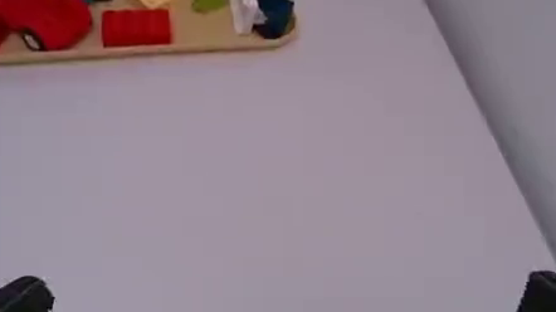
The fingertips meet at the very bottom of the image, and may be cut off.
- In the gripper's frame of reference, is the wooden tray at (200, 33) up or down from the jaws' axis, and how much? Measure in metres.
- 0.065 metres down
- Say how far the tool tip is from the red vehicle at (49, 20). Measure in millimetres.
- 430 millimetres
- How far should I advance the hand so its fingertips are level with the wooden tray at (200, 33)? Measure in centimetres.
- 41.9 centimetres
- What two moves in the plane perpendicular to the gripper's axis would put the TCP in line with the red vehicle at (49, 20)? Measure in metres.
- 0.216 metres to the left, 0.039 metres down
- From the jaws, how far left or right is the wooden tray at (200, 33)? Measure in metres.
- 0.088 metres to the left
